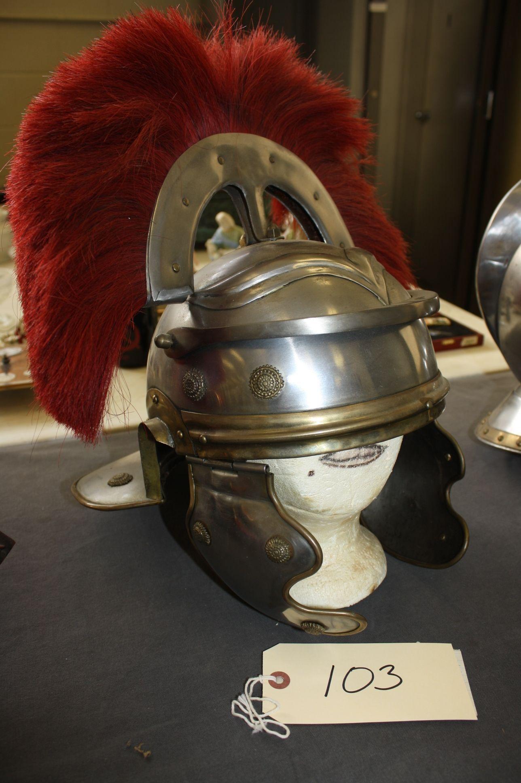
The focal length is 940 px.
Operator: At what distance from the camera does the paper auction tag appear (cm)?
Robot: 59.1 centimeters
Operator: Give the depth of pixel (459,578) relative to the camera. (in cm)
Robot: 68.6 centimeters
Operator: What depth would a depth sensor at the camera report for pixel (90,652) (cm)?
Robot: 62.2 centimeters
Operator: What is the distance between the camera and the styrofoam mannequin head located at (337,518) (cm)?
Robot: 62.5 centimeters
